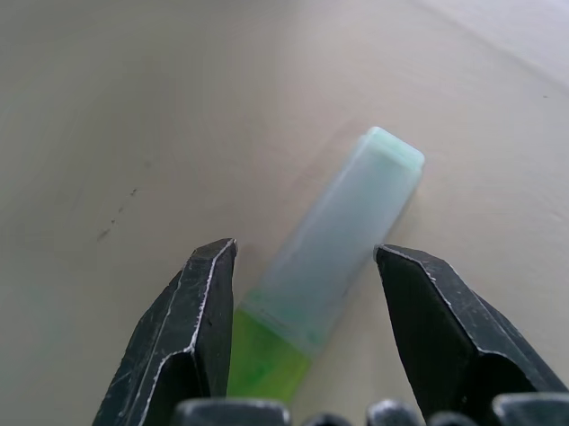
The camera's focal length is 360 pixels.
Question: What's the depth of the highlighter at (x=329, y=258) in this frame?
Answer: 10.3 centimetres

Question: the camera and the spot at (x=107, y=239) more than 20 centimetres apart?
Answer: nope

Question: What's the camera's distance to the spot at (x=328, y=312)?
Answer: 9.8 centimetres

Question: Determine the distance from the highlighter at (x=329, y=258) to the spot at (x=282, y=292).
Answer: 1.7 centimetres

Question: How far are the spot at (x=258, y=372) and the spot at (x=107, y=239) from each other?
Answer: 5.9 centimetres

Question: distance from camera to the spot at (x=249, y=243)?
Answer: 11.2 centimetres

